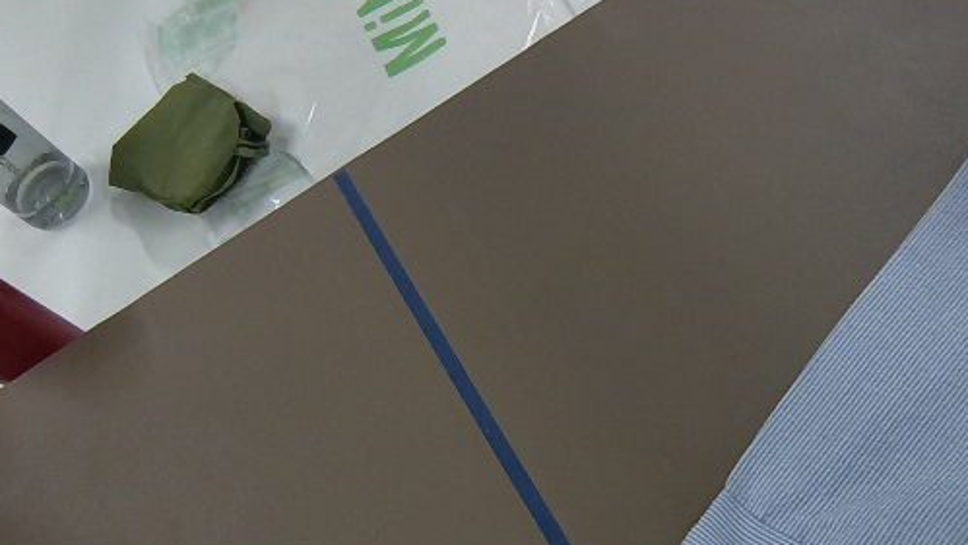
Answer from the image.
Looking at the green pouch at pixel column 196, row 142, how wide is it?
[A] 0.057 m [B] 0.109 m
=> [B] 0.109 m
